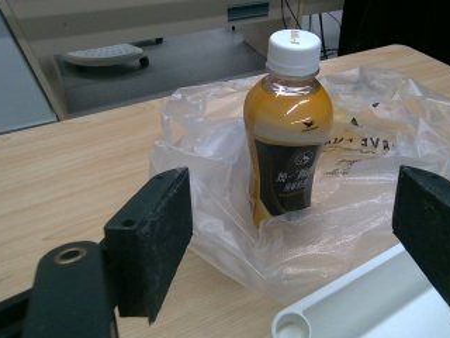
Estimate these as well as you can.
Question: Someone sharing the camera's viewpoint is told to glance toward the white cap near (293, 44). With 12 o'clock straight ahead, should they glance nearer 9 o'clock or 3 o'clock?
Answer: 3 o'clock.

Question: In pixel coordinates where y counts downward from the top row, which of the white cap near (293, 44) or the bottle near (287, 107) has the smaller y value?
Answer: The white cap.

